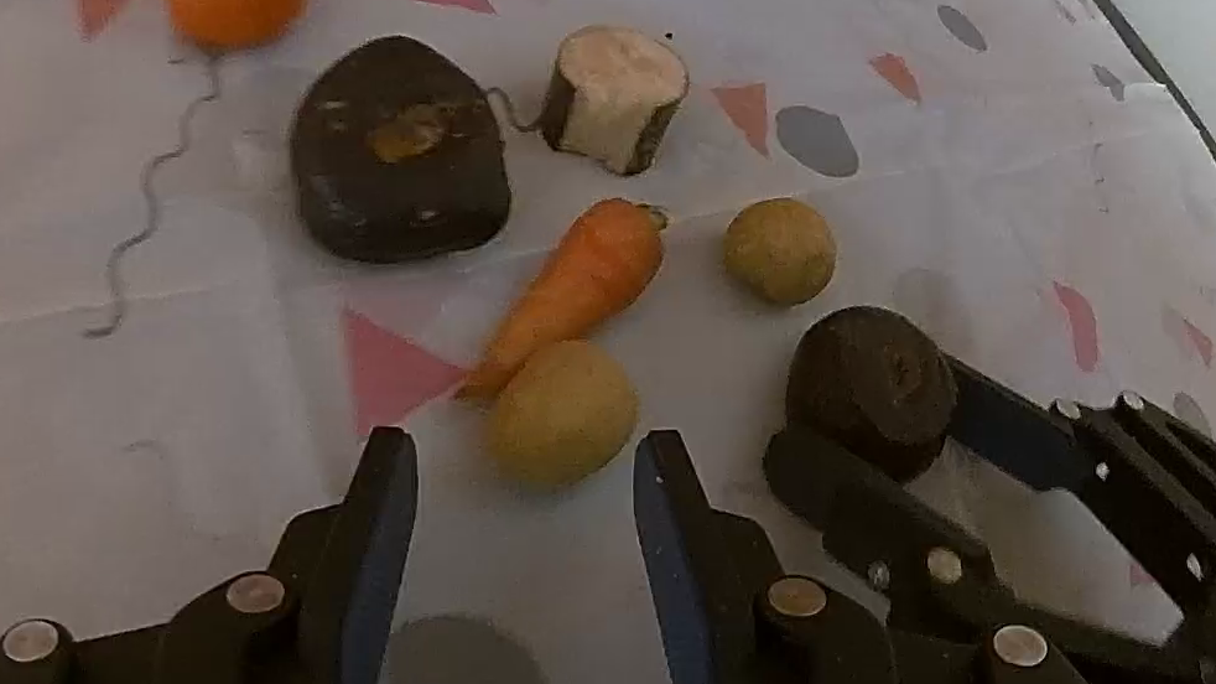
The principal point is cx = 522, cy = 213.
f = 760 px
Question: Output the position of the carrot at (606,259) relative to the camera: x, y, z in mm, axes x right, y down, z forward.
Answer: (17, 3, 154)

